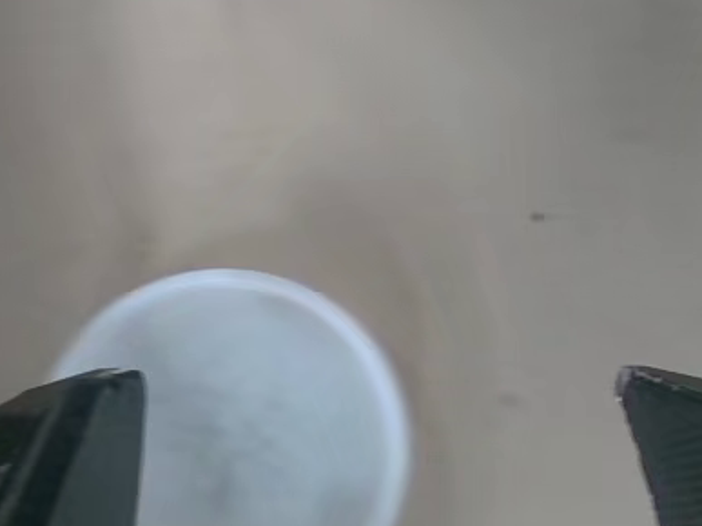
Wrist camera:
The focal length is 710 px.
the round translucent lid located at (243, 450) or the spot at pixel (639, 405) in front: the spot at pixel (639, 405)
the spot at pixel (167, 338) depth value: 0.137 metres
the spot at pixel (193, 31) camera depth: 0.154 metres
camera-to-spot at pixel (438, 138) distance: 0.153 metres
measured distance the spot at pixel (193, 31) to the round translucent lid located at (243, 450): 0.089 metres
